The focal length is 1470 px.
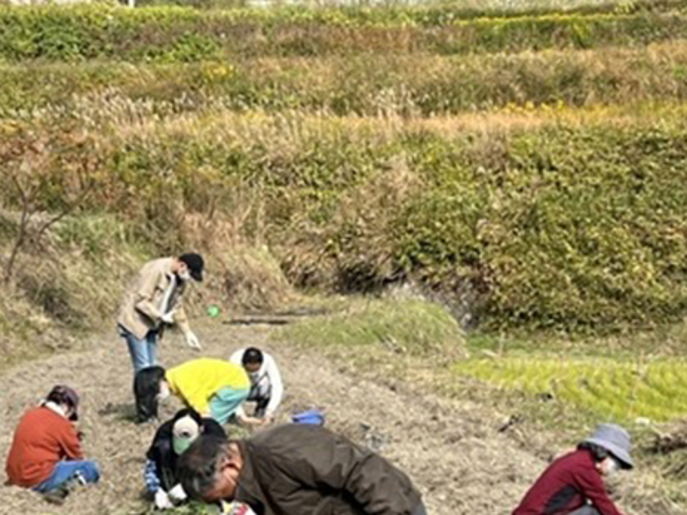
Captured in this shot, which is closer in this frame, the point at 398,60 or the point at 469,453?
the point at 469,453

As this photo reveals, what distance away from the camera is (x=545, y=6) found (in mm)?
43916

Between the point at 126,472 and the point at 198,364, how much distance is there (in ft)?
5.32

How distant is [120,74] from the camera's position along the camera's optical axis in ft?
101

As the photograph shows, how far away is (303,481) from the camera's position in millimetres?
5625

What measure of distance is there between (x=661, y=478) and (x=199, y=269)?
4.22 metres

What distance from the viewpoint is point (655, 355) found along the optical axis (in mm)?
18905

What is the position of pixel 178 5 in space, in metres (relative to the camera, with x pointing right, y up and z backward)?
(-5.06, 7.73, -45.71)

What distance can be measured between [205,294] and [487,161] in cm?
570

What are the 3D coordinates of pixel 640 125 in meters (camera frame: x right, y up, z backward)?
(4.79, 2.12, -23.99)

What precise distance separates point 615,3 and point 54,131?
23.2m

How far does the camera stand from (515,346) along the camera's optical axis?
20.2 m

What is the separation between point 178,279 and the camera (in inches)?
515

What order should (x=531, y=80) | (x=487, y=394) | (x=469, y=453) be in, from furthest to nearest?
(x=531, y=80) > (x=487, y=394) > (x=469, y=453)

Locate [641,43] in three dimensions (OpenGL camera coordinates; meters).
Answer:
(6.90, 4.94, -34.53)

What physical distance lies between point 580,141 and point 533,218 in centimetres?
219

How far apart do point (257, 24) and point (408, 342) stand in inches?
843

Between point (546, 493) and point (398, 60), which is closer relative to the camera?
point (546, 493)

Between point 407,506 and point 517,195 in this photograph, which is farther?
point 517,195

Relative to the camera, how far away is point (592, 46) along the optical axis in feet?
115

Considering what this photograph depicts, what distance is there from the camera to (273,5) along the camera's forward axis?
45.6 m

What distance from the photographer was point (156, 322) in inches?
511

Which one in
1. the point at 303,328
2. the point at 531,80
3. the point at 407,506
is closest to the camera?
the point at 407,506
